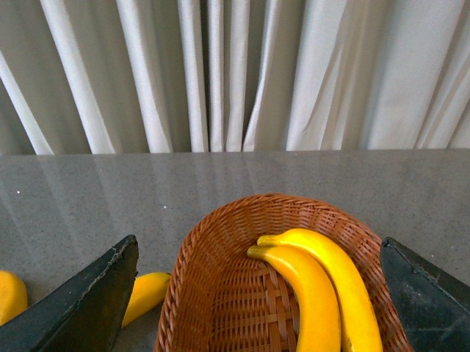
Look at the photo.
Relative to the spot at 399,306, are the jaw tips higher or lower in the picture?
higher
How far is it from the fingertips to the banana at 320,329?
206 millimeters
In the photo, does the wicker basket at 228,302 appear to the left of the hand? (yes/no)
yes
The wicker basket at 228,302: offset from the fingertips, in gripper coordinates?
left by 17 millimeters, down by 221 millimeters and forward by 144 millimeters
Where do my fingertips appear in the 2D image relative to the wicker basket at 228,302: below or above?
above
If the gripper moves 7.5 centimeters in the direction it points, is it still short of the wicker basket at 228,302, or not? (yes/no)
yes
